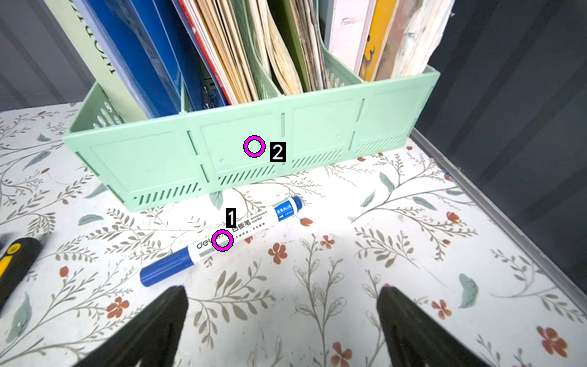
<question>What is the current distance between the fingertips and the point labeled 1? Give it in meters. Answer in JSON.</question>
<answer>{"answer_m": 0.101}</answer>
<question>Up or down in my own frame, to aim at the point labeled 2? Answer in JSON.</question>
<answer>{"answer": "up"}</answer>
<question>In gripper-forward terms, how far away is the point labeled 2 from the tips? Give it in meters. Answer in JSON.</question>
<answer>{"answer_m": 0.132}</answer>
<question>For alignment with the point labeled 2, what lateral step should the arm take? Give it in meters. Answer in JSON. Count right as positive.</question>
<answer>{"right_m": -0.031}</answer>
